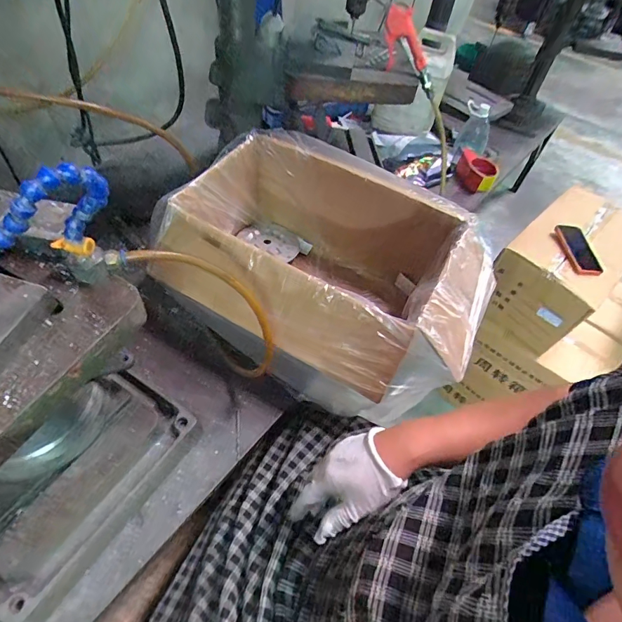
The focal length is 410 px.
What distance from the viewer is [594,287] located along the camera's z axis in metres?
0.935

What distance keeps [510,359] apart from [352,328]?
0.751 meters

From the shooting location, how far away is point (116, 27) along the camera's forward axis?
1048 millimetres

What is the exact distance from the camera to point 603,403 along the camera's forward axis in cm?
25.7

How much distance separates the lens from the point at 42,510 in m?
0.508

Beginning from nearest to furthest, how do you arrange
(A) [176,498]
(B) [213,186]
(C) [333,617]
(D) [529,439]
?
(D) [529,439], (C) [333,617], (A) [176,498], (B) [213,186]

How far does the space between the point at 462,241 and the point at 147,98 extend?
3.425 ft

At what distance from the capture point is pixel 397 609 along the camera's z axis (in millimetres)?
281

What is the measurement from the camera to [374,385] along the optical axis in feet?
1.900

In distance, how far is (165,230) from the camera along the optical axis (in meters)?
0.651

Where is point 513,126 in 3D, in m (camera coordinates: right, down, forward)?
(0.833, -0.760, 1.672)

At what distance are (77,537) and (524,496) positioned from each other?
0.531 m

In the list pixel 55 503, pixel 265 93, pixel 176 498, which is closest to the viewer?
pixel 55 503

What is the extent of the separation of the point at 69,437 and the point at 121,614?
1.433ft

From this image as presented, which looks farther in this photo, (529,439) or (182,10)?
(182,10)

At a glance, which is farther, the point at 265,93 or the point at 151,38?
the point at 151,38

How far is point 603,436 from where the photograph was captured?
233 mm

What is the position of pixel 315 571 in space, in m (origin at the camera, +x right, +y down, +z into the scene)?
(0.005, 0.271, 0.424)

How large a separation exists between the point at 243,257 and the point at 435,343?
306mm

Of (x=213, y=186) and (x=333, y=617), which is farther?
(x=213, y=186)

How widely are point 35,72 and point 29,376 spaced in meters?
0.909

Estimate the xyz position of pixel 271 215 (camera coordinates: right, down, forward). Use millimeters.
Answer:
(-87, -210, 897)

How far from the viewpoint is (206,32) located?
1.144m
